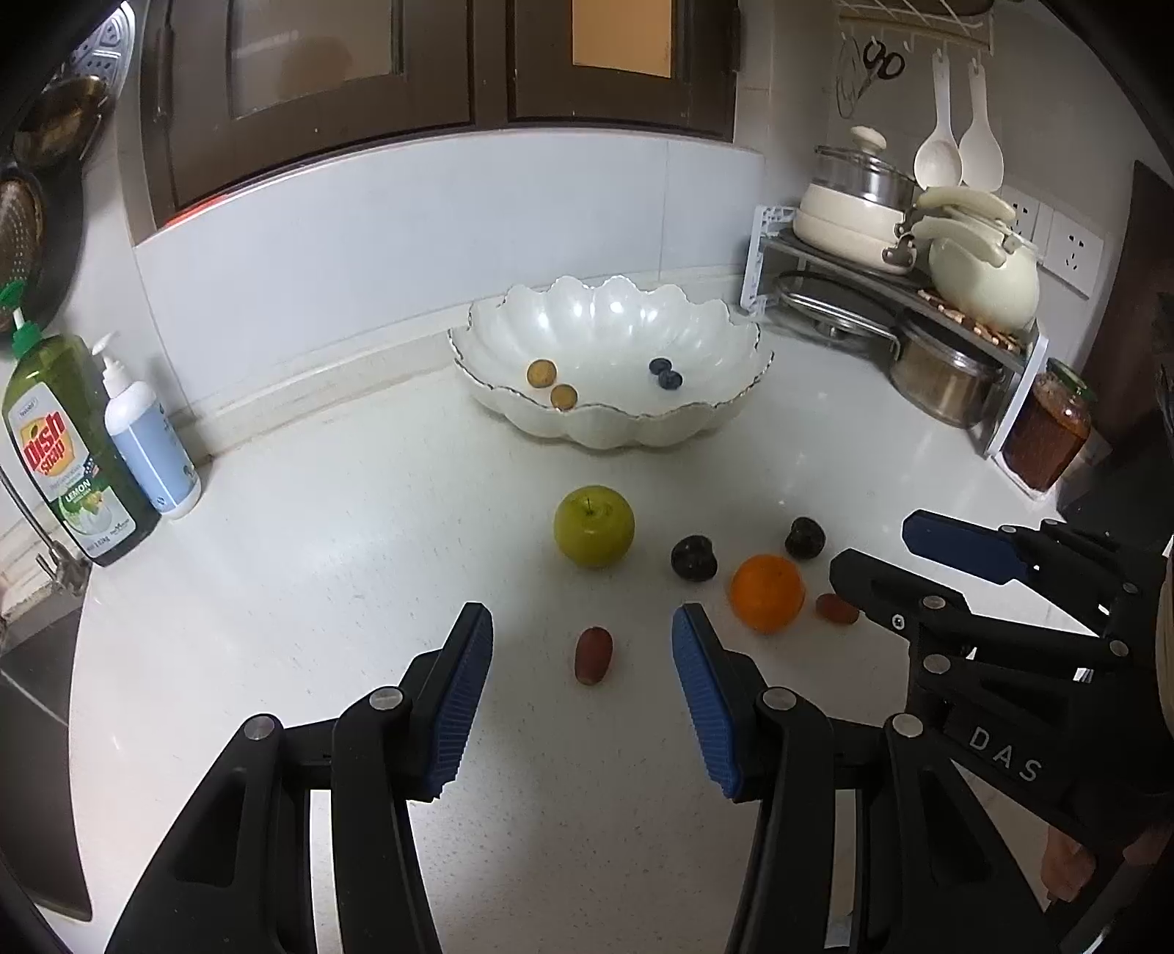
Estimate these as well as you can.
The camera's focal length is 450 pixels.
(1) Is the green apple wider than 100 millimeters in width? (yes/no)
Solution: no
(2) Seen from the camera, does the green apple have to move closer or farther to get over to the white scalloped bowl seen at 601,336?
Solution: farther
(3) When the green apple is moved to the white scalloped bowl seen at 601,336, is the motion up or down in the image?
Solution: up
